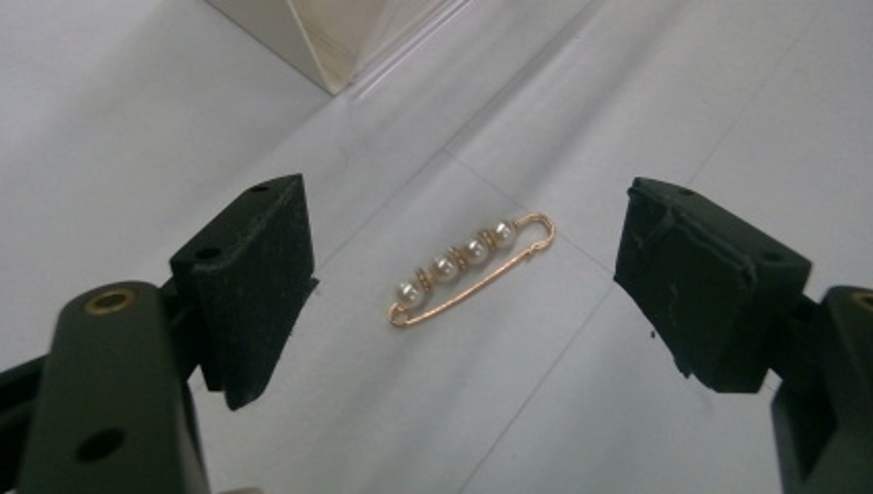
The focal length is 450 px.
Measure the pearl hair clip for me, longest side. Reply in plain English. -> My estimate is 3.0 inches.
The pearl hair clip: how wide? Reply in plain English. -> About 0.7 inches across.
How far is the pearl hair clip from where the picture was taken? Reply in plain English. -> The depth is 6.8 inches.
